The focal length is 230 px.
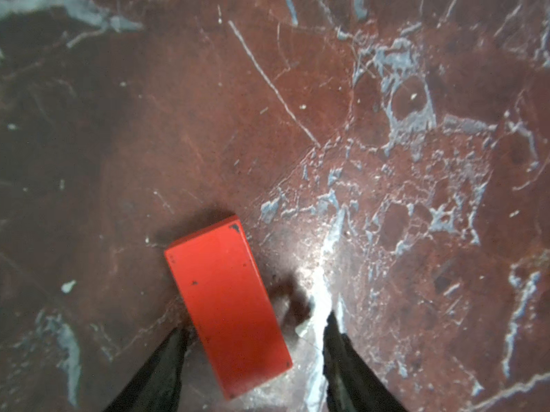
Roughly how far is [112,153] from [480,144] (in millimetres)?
173

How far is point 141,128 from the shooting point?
3.44 inches

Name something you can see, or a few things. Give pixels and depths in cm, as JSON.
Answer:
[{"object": "red block", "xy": [228, 307], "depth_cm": 8.4}, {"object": "marble table", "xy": [280, 106], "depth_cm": 10.1}]

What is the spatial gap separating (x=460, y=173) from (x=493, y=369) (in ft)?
0.344

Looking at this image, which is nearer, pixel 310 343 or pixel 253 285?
pixel 253 285

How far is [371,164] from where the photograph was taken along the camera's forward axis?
0.113 m

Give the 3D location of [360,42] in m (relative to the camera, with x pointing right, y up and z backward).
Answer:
(0.038, 0.069, -0.107)

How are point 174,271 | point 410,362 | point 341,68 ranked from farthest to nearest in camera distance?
1. point 410,362
2. point 341,68
3. point 174,271

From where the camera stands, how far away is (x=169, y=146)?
0.297 feet

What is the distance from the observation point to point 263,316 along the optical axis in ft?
0.287

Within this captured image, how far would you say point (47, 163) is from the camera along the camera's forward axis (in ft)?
0.262

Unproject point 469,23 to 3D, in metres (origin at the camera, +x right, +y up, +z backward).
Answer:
(0.093, 0.083, -0.120)

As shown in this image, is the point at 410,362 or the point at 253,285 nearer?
the point at 253,285

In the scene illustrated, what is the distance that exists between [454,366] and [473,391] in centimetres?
2.0

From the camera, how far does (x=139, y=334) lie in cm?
9.2

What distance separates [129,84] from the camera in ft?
0.279

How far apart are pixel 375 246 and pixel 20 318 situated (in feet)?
0.503

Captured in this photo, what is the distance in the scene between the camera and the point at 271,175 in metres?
0.102
